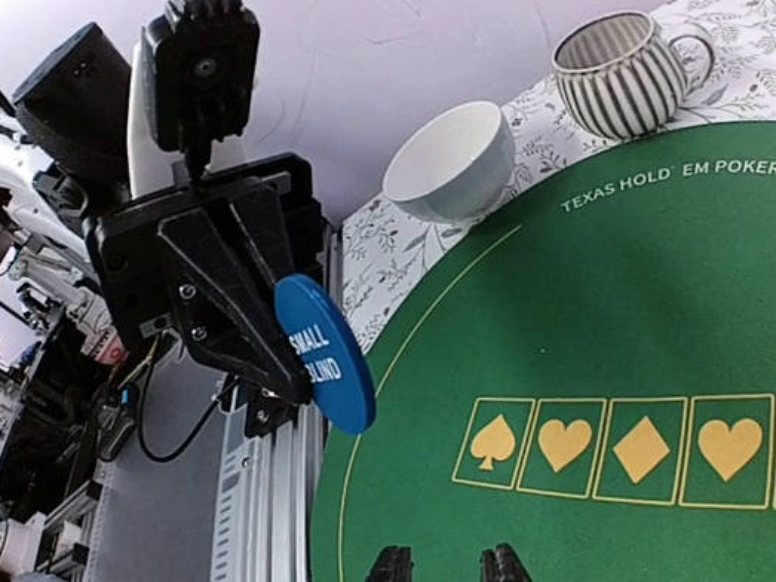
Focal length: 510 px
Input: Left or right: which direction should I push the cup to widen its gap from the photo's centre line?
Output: Right
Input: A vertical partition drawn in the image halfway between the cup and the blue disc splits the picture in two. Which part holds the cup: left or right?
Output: Right
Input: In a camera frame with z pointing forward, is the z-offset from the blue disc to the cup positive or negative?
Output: Positive
